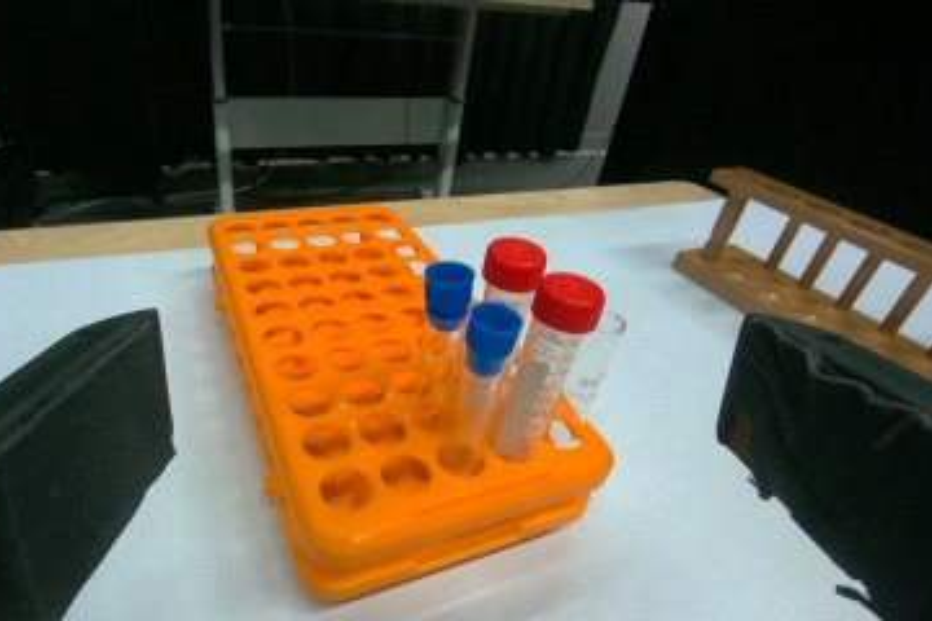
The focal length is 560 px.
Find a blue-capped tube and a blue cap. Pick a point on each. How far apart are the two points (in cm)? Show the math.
Blue-capped tube: at (495, 322), depth ≈ 18.2 cm
Blue cap: at (449, 278), depth ≈ 18.8 cm
Difference in the image plane ≈ 2.1 cm
Depth difference = 18.8 - 18.2 = 0.6 cm
Straight-line distance = sqrt(difference in the image plane^2 + depth difference^2) = sqrt(2.1^2 + 0.6^2) = 2.2 cm
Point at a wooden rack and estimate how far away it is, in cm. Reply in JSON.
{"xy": [744, 278], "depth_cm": 43.6}
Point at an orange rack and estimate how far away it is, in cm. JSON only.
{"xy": [317, 272], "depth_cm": 31.0}
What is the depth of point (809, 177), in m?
1.10
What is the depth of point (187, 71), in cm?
191.3
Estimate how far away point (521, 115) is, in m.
2.45
